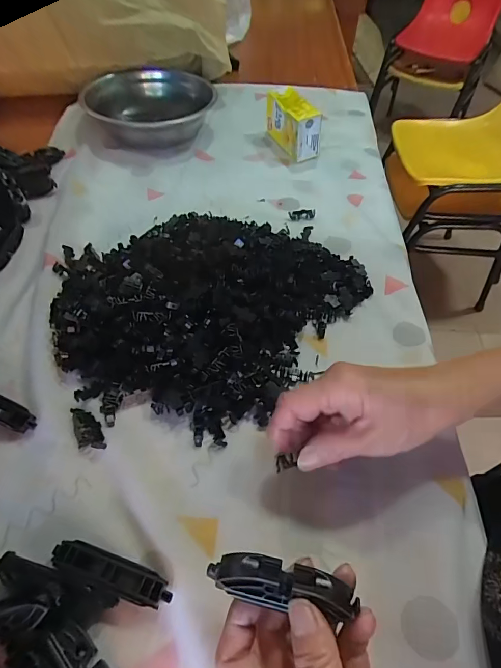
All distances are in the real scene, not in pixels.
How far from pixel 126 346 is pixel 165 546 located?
0.530 ft

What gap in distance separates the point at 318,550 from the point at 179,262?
10.63 inches

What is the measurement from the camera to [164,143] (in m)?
0.598

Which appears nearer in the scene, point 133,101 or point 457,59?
point 133,101

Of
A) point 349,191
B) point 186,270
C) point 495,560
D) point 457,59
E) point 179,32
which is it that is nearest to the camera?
point 495,560

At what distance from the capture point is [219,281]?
37.8cm

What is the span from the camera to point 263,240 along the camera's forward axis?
1.392 ft

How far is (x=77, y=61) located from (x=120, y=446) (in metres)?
0.633

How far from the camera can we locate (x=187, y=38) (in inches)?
25.73

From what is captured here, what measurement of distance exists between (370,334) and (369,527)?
0.184 meters

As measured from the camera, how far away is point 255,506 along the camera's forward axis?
291 mm

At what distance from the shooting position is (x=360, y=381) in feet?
0.865

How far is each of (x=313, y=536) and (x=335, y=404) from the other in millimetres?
100

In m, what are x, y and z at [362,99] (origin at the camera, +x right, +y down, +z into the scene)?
(0.212, -0.446, 0.740)

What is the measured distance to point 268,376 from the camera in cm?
35.4

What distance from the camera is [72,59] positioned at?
619 mm

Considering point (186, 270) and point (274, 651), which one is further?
point (186, 270)

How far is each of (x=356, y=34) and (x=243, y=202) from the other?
81.18 inches

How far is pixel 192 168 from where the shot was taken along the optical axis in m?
0.572

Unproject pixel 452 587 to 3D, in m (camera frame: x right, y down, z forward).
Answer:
(0.129, 0.163, 0.250)

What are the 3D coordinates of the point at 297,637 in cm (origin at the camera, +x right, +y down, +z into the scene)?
(2.4, 15.4, 19.7)

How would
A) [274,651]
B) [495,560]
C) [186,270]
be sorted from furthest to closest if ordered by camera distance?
[186,270]
[495,560]
[274,651]

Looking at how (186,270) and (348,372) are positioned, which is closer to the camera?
(348,372)
